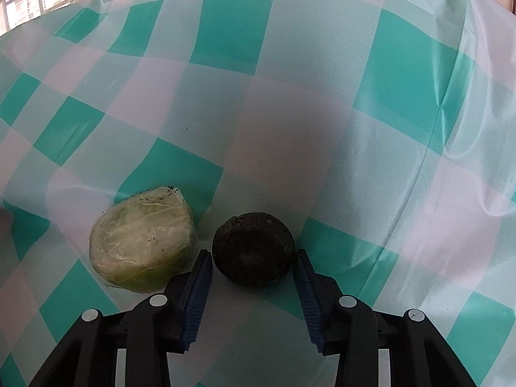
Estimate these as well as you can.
The camera is separated from the dark round fruit at 253,249 by 11cm.
The real width of the dark round fruit at 253,249 is roughly 4cm.
The checked tablecloth at 384,106 has a depth from the camera of 9cm.
